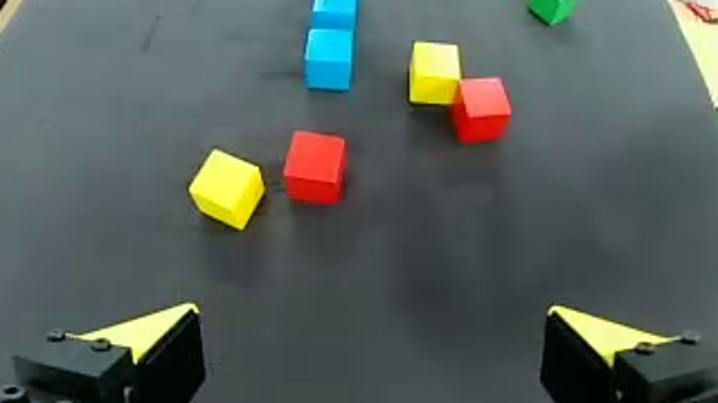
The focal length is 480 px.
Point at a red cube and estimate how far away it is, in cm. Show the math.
Location: (316, 154)
Endpoints: (310, 200), (319, 135)
Apparent span = sqrt((319 - 310)**2 + (200 - 135)**2) = 66 px
True span ~ 3.8 cm
Distance = focal length * true span / apparent span = 480 * 3.8 / 66 = 27.6 cm
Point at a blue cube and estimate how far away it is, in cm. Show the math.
Location: (331, 46)
Endpoints: (328, 30), (328, 88)
Apparent span = 88 - 30 = 58 px
True span ~ 4.0 cm
Distance = focal length * true span / apparent span = 480 * 4.0 / 58 = 33.1 cm
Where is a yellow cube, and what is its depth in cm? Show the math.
Location: (226, 187)
Endpoints: (213, 217), (241, 161)
Apparent span = sqrt((241 - 213)**2 + (217 - 161)**2) = 63 px
True span ~ 3.6 cm
Distance = focal length * true span / apparent span = 480 * 3.6 / 63 = 27.4 cm
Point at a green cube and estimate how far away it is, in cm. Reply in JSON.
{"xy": [552, 1], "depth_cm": 36.6}
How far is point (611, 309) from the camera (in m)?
0.26
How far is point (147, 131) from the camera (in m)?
0.30
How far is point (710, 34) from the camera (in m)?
1.55
